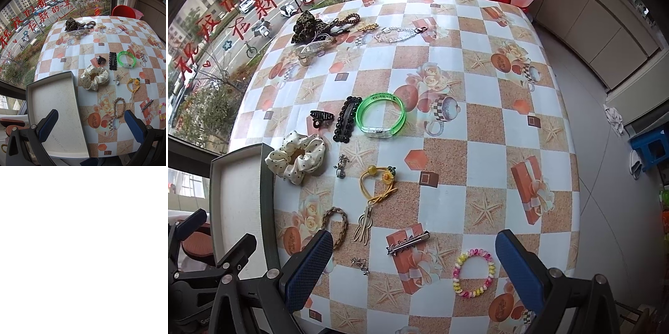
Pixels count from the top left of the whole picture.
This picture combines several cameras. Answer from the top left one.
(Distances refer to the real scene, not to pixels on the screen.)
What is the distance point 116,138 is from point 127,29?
55.1 centimetres

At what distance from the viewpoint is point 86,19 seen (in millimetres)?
411

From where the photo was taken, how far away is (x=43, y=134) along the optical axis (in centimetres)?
6.3

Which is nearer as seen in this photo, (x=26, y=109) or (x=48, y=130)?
(x=48, y=130)

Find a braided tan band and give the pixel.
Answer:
(119, 107)

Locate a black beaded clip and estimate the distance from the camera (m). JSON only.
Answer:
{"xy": [112, 61], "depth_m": 0.275}

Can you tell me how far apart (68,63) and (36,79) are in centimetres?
16.5

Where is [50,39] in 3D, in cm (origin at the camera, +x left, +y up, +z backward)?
(20.1, 25.8, -39.0)

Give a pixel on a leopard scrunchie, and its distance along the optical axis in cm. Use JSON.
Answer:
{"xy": [71, 24], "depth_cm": 35.5}

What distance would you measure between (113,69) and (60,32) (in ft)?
1.25

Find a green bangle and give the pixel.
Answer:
(126,59)

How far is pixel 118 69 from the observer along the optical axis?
0.874 feet

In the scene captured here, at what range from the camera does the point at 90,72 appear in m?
0.24

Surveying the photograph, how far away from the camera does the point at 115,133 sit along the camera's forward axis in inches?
7.95

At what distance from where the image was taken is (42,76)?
1.026ft

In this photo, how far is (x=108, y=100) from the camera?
0.24 metres

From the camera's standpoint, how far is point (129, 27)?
0.34 metres

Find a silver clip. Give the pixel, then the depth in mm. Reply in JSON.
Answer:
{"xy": [147, 105], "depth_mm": 199}

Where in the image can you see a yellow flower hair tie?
[133, 83]

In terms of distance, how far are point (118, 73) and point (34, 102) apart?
13.88 inches

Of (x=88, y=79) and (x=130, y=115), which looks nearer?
(x=130, y=115)

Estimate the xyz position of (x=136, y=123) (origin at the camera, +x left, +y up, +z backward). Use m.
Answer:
(-0.058, -0.045, -0.063)

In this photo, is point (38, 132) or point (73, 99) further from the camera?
point (73, 99)
